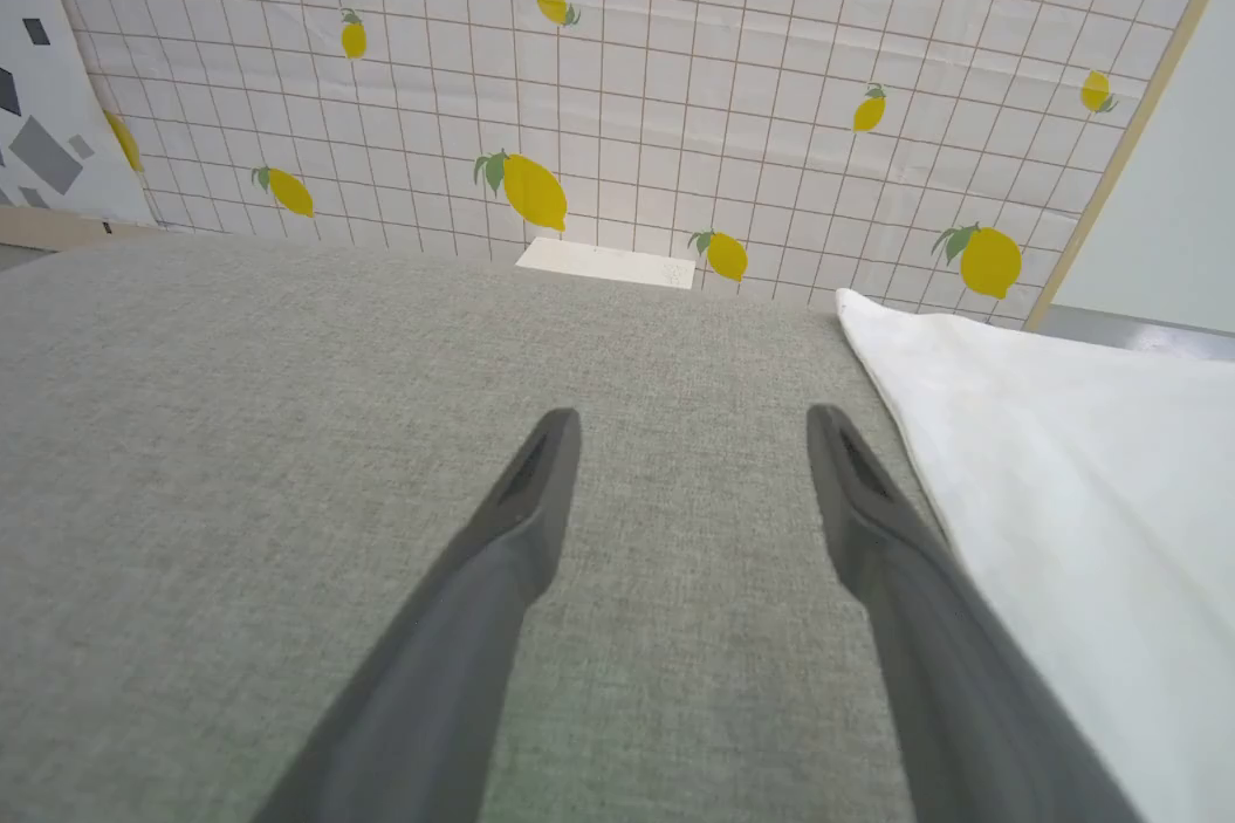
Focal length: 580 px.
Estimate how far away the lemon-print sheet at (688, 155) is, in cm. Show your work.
Actual span ~ 120.1 cm
Opposite edges: (144, 155), (1115, 155)
Apparent span = 1115 - 144 = 971 px
Depth = focal length * actual span / apparent span = 580 * 120.1 / 971 = 71.7 cm
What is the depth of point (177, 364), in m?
0.176
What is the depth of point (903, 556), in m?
0.077
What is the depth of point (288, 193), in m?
0.760
